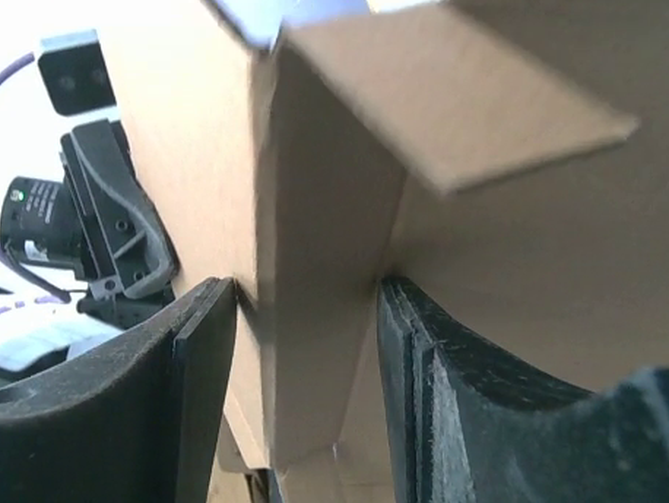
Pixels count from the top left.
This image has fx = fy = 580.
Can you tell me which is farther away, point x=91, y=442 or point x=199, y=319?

point x=199, y=319

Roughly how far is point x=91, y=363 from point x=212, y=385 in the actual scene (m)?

0.039m

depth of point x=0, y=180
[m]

0.779m

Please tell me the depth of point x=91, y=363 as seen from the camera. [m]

0.088m

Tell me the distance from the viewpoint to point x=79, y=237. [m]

0.391m

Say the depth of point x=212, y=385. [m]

0.124m

